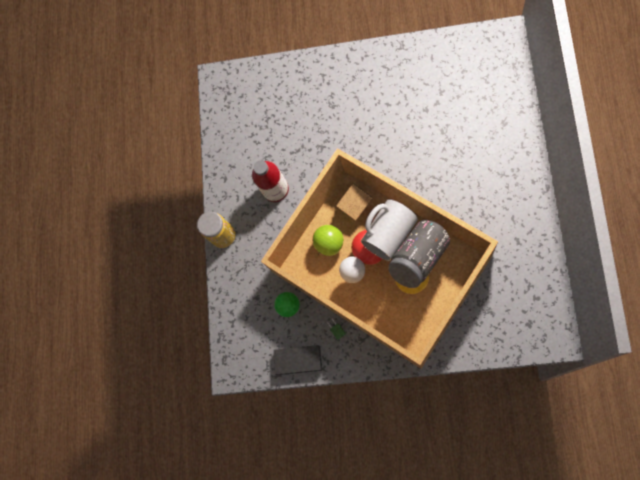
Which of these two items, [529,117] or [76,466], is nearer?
[529,117]

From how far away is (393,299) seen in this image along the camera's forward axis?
1597 millimetres

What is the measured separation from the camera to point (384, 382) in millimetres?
2203

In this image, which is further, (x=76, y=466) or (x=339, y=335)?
(x=76, y=466)

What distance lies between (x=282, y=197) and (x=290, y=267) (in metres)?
0.167

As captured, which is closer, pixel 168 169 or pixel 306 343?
pixel 306 343

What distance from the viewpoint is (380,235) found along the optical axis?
4.865ft

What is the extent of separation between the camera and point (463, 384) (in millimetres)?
2167

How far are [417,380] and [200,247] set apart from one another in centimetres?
83.2

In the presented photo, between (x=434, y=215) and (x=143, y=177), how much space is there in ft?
4.220

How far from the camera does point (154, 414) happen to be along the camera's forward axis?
2.288m

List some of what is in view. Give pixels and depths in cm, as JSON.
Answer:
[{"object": "box", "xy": [354, 201], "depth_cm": 160.6}, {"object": "mug", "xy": [388, 229], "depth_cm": 148.5}]

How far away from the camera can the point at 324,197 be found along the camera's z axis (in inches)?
65.17

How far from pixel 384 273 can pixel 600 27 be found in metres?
1.339

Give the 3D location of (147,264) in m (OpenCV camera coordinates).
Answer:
(-0.580, 0.082, 2.414)

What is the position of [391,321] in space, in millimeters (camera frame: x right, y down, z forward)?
(158, 180, 1586)

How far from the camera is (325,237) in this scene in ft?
5.185

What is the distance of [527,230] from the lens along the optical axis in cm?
159.1
